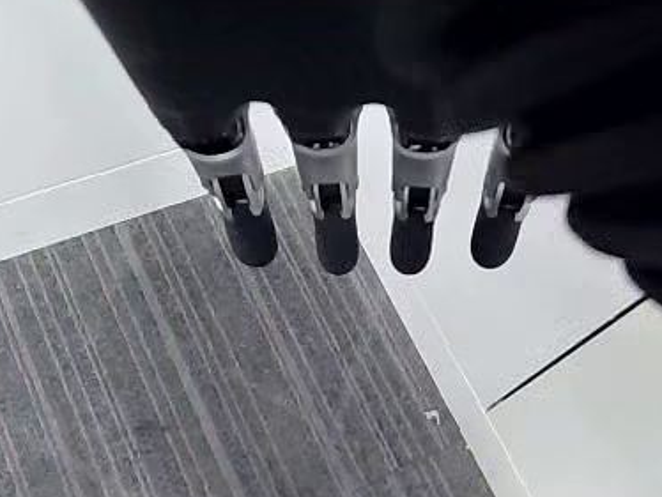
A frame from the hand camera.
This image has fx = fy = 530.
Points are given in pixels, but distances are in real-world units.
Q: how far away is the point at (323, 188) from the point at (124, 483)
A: approximately 62 centimetres
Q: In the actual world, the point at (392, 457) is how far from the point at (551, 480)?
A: approximately 25 centimetres
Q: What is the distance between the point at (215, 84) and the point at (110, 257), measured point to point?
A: approximately 73 centimetres
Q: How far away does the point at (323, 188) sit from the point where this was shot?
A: approximately 16 centimetres
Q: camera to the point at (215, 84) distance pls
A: approximately 9 centimetres
